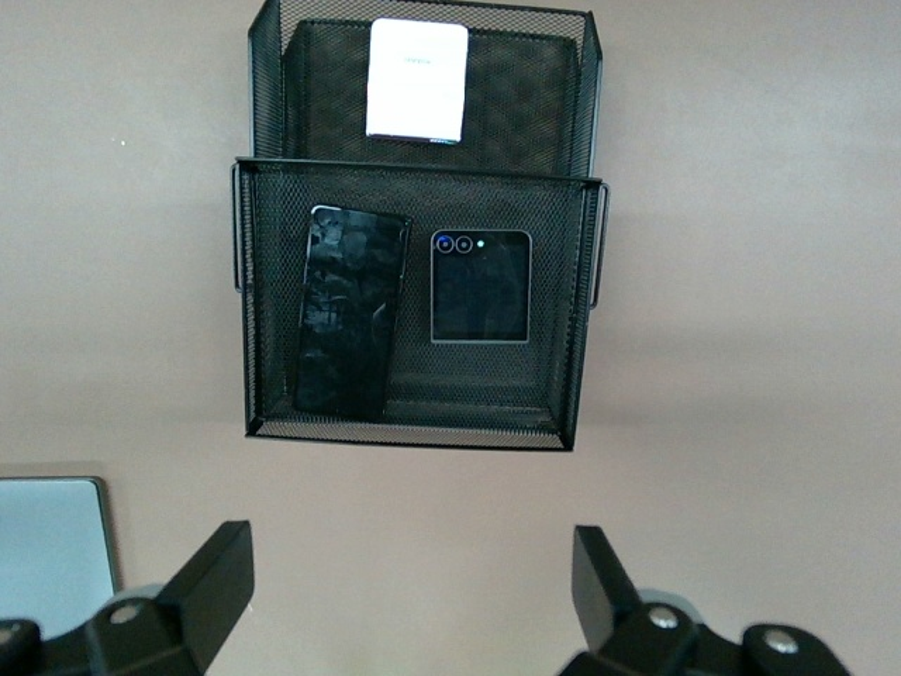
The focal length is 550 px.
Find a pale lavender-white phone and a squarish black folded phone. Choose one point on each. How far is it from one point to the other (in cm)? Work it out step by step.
Pale lavender-white phone: pixel (418, 79), depth ~ 42.5 cm
Squarish black folded phone: pixel (480, 286), depth ~ 39.1 cm
Difference across the image ~ 17.3 cm
Depth difference = 42.5 - 39.1 = 3.4 cm
Total distance = sqrt(difference across the image**2 + depth difference**2) = sqrt(17.3**2 + 3.4**2) = 17.6 cm
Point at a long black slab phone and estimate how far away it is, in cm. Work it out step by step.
Pixel: (348, 310)
Edges: (335, 415), (361, 211)
Apparent size = sqrt((361 - 335)**2 + (415 - 211)**2) = 206 px
True size ~ 15.2 cm
Distance = focal length * true size / apparent size = 550 * 15.2 / 206 = 40.6 cm
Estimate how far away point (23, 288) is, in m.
0.527
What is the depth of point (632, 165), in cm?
51.4
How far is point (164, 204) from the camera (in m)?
0.513
